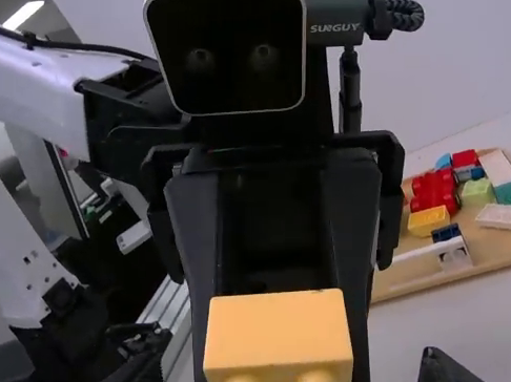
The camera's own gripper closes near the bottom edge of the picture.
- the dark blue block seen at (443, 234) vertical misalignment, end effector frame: down 14.4 centimetres
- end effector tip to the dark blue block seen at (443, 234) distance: 41.1 centimetres
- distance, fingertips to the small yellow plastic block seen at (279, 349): 1.3 centimetres
